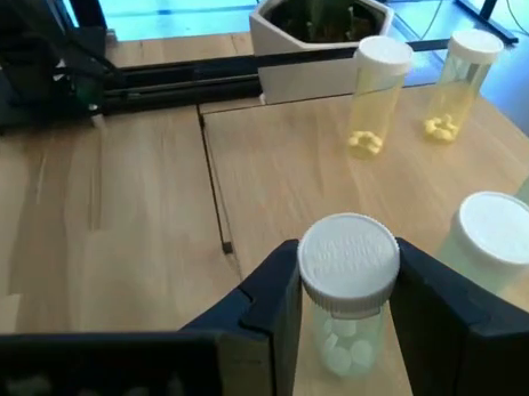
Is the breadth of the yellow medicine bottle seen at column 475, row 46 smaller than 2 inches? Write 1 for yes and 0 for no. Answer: 1
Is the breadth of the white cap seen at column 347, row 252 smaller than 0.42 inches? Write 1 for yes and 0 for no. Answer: 0
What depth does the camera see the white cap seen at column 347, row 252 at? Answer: 9.1 centimetres
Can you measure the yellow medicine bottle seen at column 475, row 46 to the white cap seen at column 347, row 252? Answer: 14.8 centimetres
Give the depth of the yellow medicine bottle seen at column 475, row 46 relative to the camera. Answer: 18.5 centimetres
